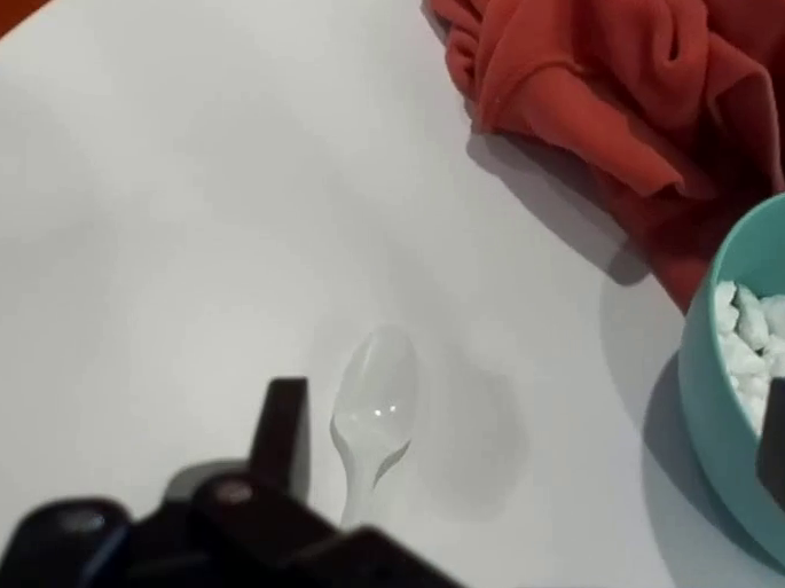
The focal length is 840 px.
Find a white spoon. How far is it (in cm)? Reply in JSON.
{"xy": [375, 404], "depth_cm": 31.7}
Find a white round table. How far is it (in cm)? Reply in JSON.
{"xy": [72, 279], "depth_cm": 32.1}
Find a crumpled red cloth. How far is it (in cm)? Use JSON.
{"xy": [667, 49], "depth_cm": 35.5}
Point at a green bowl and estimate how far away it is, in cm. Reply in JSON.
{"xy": [720, 472], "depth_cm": 30.0}
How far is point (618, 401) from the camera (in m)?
0.346
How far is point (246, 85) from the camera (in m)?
0.396
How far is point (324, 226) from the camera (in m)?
0.361
